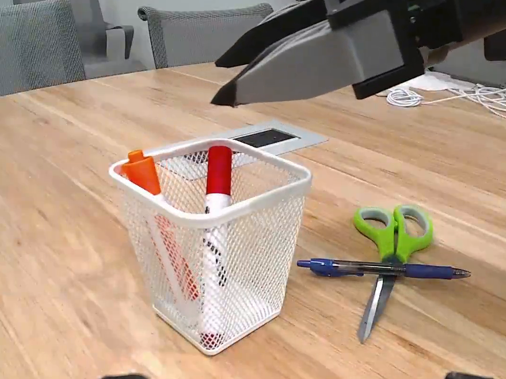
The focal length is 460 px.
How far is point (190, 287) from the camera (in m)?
0.266
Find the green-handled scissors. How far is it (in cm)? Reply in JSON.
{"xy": [385, 230], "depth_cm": 43.4}
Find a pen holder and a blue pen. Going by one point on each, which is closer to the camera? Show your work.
Pen holder: at (216, 270), depth ≈ 25.4 cm
Blue pen: at (325, 266), depth ≈ 37.4 cm
Compare the depths: 25.4 < 37.4
Closer to the camera: pen holder
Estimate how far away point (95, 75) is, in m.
2.181
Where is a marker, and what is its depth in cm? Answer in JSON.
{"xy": [220, 155], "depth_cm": 31.7}
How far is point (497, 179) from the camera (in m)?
0.594
